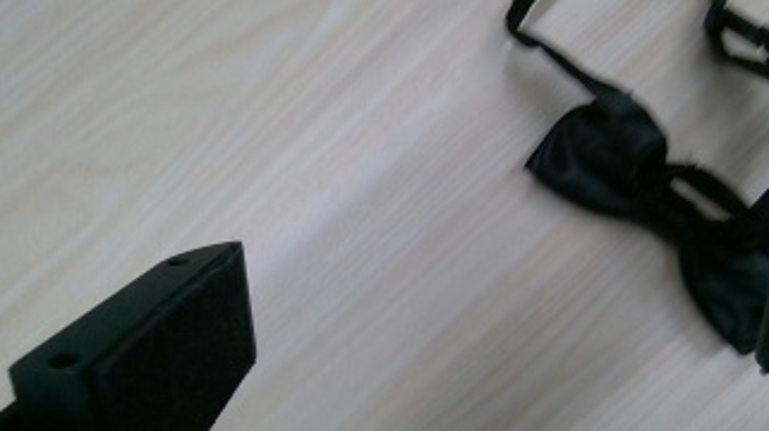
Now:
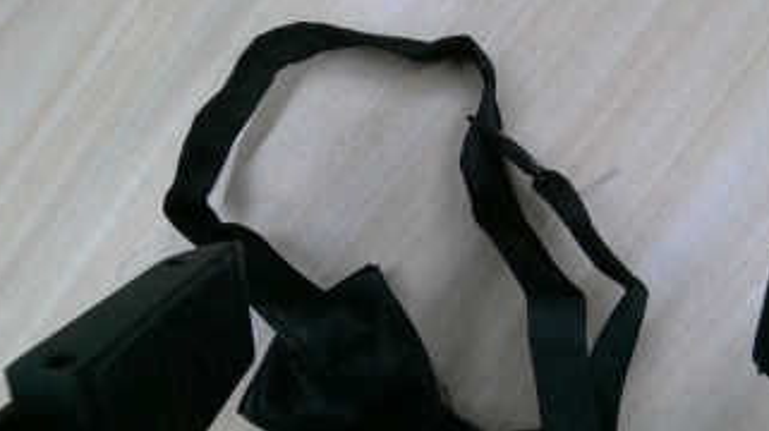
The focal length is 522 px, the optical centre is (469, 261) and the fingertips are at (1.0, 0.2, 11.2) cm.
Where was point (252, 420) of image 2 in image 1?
[537, 172]
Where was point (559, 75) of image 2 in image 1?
out of view
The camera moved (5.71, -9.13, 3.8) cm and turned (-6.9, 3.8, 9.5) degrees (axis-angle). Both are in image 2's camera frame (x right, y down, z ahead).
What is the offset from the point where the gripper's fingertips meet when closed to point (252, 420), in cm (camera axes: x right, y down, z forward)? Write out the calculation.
In image 1: (537, 172)
Lens distortion: small
With the camera's turn undone = (537, 172) rotated by (6.9, -3.8, -9.5) degrees = (482, 99)
Parallax in y = 99 - 420 = -321 px
Pixels from centre = 99 - 261 = -162 px
Depth = (focal length * move down - pixels from centre * move ahead) / parallax = (522 * (-9.13) - (-162) * 3.8) / (-321) = (-4765.86 - (-615.6)) / (-321) = -4150.26 / (-321) = 12.9 cm
Right of the camera = (x - centre x) * depth / focal length = (252 - 469) * 12.9 / 522 = -5.4 cm
Down from the camera = (y - centre y) * depth / focal length = (420 - 261) * 12.9 / 522 = 3.9 cm
Offset = (right, down, depth) - fingertips = (-5.4, 3.9, 12.9) - (1.0, 0.2, 11.2) = (-6.4, 3.7, 1.7) cm
Would closing now pinch that exact spot? no
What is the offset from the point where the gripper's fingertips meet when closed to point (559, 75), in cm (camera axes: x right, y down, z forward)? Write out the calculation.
In image 1: out of view, so can't triangulate
Depth: about 13.9 cm
Right of the camera = (x - centre x) * depth / focal length = (559 - 469) * 13.9 / 522 = 2.4 cm
Down from the camera = (y - centre y) * depth / focal length = (75 - 261) * 13.9 / 522 = -5.0 cm
Offset = (right, down, depth) - fingertips = (2.4, -5.0, 13.9) - (1.0, 0.2, 11.2) = (1.4, -5.2, 2.7) cm
Would closing now pinch that exact spot? no
